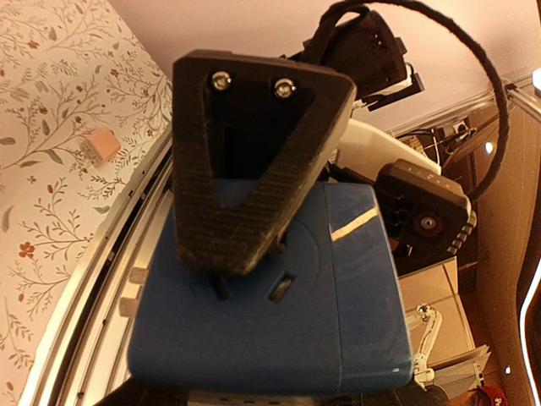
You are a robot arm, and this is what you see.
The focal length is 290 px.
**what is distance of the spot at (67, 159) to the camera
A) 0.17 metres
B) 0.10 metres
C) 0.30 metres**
C

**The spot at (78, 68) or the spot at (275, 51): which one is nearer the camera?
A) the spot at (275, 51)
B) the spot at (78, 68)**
B

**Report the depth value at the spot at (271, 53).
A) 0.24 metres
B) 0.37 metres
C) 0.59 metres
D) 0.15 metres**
C

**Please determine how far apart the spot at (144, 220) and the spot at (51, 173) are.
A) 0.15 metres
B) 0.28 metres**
A

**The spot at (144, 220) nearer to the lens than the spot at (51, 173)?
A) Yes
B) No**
B

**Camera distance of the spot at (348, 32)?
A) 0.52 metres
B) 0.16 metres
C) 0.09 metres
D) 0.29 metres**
B

